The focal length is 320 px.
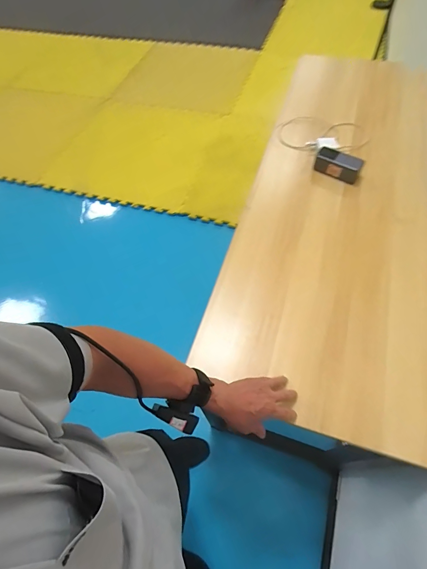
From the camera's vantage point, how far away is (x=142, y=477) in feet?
1.47

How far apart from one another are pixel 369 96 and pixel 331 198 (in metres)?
0.61

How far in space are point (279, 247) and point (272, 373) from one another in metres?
0.32

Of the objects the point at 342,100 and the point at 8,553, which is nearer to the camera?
the point at 8,553

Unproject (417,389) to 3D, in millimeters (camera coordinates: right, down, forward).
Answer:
(401, 207, 634)

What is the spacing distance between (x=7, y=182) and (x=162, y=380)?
2499 mm

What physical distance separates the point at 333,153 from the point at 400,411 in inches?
27.87

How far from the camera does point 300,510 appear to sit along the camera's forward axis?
113.1 cm

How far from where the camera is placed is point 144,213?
1962mm

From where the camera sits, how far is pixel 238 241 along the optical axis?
826 mm

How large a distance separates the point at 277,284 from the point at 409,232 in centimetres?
39.7

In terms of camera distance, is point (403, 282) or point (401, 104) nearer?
point (403, 282)

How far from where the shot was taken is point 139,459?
47.4cm

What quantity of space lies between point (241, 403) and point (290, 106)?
43.91 inches

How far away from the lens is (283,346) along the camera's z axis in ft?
2.26

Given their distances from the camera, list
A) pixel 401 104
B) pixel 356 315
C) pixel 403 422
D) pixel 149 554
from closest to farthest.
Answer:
1. pixel 149 554
2. pixel 403 422
3. pixel 356 315
4. pixel 401 104

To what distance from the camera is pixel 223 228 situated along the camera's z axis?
1.83 m

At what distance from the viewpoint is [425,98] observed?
3.944 feet

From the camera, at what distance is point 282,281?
76.1cm

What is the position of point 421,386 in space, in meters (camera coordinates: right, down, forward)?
(0.412, 0.202, 0.636)

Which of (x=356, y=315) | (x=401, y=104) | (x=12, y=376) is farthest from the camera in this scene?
(x=401, y=104)

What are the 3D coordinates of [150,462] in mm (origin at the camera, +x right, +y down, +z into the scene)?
(-95, 269, 487)

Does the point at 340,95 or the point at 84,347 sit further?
the point at 340,95
